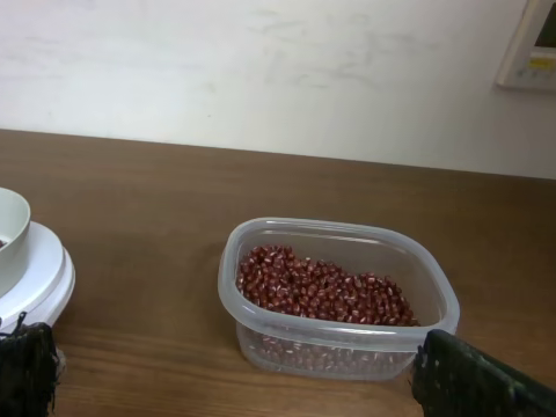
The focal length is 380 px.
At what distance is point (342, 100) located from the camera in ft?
1.93

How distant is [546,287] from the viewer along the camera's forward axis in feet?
1.36

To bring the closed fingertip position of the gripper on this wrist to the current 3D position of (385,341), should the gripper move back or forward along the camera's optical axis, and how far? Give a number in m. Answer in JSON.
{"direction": "forward", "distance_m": 0.136}

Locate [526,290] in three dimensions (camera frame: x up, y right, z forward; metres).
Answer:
(-0.083, 0.252, 0.406)

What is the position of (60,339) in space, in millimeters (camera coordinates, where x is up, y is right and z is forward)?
(-102, -168, 274)

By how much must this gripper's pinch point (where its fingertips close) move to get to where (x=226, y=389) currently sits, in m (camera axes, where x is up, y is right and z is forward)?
(-0.093, -0.027, 0.168)

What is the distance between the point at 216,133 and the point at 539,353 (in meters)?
0.49

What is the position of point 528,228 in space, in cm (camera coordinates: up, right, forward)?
(-2.6, 32.2, 51.6)

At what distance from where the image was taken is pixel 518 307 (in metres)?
0.38

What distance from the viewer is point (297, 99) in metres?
0.58

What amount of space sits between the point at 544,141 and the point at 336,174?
0.34m

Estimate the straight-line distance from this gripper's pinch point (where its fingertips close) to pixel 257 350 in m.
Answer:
0.18

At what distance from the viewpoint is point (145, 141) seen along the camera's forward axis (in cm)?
60.9

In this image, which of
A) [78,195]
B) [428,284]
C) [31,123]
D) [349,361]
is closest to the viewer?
[349,361]

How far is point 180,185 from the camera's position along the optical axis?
0.50 meters

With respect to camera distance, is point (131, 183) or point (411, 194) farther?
point (411, 194)

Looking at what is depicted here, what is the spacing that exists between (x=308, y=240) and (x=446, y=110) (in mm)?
404

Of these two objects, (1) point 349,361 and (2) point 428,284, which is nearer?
(1) point 349,361

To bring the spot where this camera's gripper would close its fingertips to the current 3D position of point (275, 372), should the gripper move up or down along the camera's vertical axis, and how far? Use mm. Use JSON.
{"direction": "down", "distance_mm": 87}

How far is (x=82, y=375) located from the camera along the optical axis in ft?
0.83

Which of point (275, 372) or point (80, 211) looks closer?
point (275, 372)

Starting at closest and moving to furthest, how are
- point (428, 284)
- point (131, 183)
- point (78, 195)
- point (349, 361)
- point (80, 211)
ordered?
1. point (349, 361)
2. point (428, 284)
3. point (80, 211)
4. point (78, 195)
5. point (131, 183)

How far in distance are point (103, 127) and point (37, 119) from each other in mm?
110

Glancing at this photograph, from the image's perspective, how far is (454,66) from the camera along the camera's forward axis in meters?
0.57

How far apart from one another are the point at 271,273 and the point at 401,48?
0.42m

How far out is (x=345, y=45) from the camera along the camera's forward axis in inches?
21.57

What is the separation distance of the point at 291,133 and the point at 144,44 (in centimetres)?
26.0
